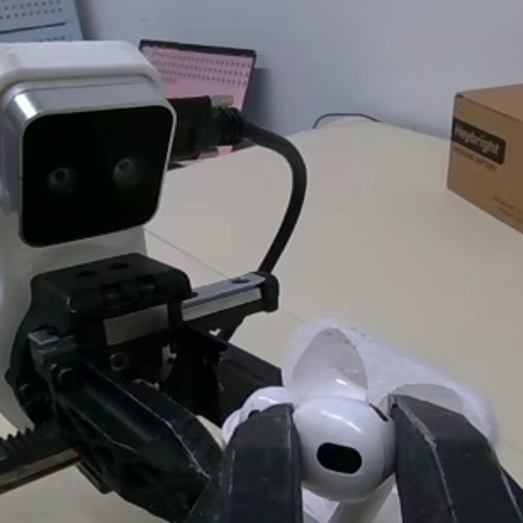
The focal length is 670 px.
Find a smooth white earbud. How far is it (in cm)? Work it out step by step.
Location: (348, 442)
Opposite edges: (344, 398), (344, 501)
Size in the image = 501 - 398 = 103 px
Real size ≈ 1.5 cm
Depth = focal length × real size / size in the image = 670 × 1.5 / 103 = 9.8 cm
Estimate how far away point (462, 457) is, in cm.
7.7
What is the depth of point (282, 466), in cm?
7.7
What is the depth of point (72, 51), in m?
0.168
